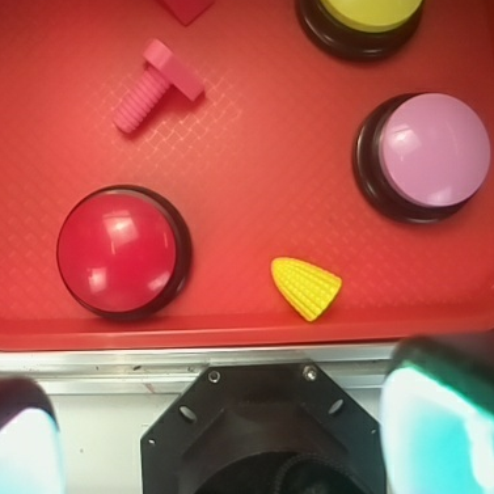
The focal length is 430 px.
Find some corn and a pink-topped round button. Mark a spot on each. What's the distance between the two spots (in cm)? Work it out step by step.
Corn: pixel (305, 287), depth ≈ 27.1 cm
Pink-topped round button: pixel (431, 152), depth ≈ 26.8 cm
Gap in the image plane ≈ 11.6 cm
Depth gap = 27.1 - 26.8 = 0.3 cm
Distance = √(gap in the image plane² + depth gap²) = √(11.6² + 0.3²) = 11.6 cm
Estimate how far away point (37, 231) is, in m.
0.29
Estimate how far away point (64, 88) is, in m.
0.30
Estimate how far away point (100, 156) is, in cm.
29.7
